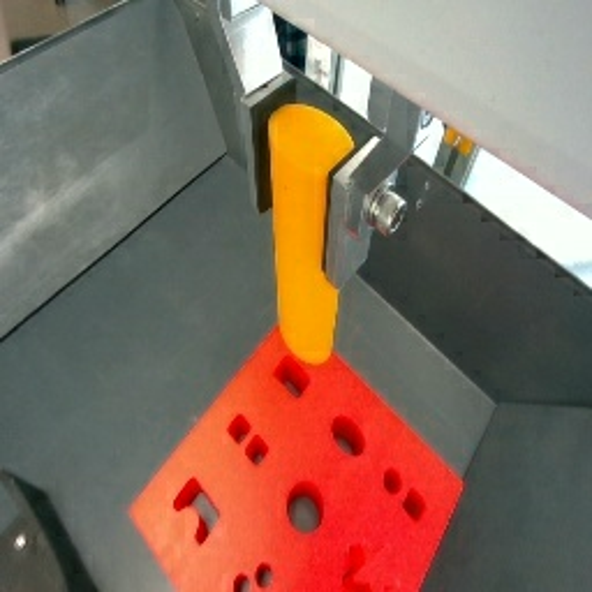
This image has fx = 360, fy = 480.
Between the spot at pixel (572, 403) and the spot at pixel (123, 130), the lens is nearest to the spot at pixel (572, 403).
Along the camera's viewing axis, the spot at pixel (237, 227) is 54.7 centimeters out.
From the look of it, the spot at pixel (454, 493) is 34.8 centimeters from the camera.
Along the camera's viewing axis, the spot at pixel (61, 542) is 34.4 centimeters out.
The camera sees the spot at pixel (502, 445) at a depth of 39.4 centimeters.
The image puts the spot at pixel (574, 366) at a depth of 35.1 centimeters.
